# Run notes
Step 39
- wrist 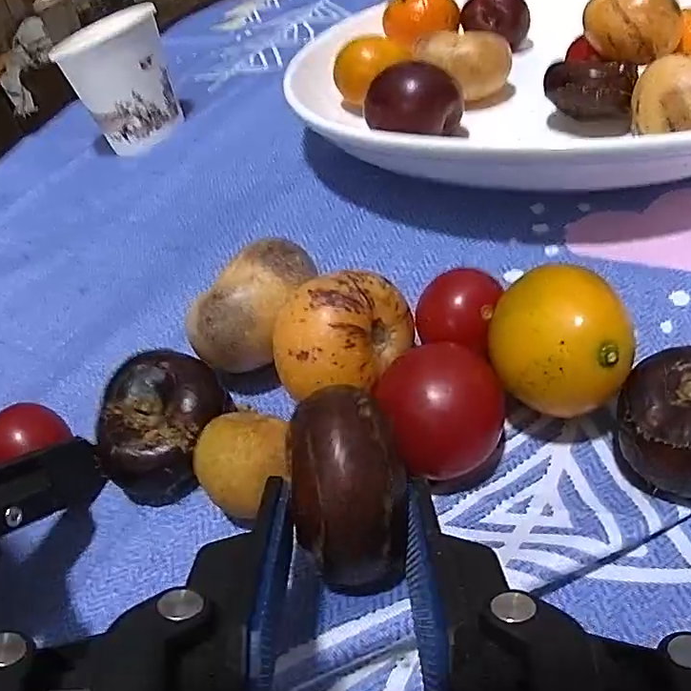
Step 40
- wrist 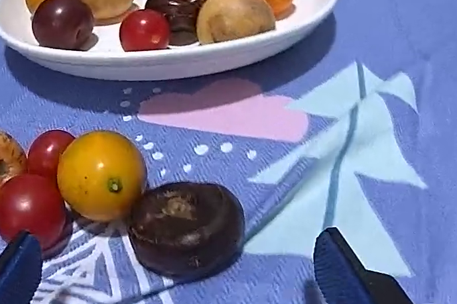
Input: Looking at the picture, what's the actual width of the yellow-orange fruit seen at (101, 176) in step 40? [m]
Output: 0.035
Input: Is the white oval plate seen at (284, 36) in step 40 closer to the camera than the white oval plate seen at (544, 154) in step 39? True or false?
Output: false
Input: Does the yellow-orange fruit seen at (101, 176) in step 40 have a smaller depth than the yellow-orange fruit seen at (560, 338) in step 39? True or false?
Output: false
